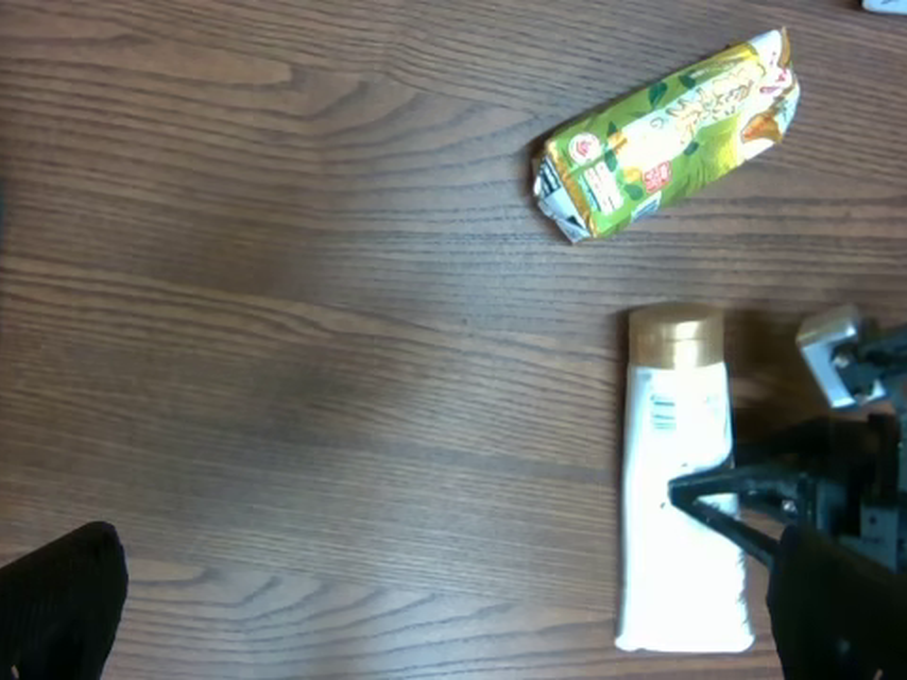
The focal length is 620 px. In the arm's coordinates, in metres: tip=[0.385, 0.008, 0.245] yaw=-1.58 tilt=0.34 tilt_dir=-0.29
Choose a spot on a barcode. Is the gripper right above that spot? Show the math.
Barcode: pixel (658, 403)
Going straight down, the gripper lands at: (392, 344)
Error right in the image ≈ 0.143 m
Error up in the image ≈ -0.029 m
Image right, in the arm's axes = (cos(yaw), sin(yaw)) = (cos(-1.58), sin(-1.58)) = (-0.009, -1.000)
Image up, in the arm's axes = (-sin(yaw), cos(yaw)) = (1.000, -0.009)
Move = error right · image right + error up · image up = 0.143 · (-0.009, -1.000) + (-0.029) · (1.000, -0.009) = (-0.030, -0.143) m
New position = tip + move = (0.385, 0.008) + (-0.030, -0.143) = (0.355, -0.135) m
Distance to move = √((-0.030)² + (-0.143)²) = 0.146 m
Lined up (within 0.02 m)? 0.146 ≥ 0.02, so no
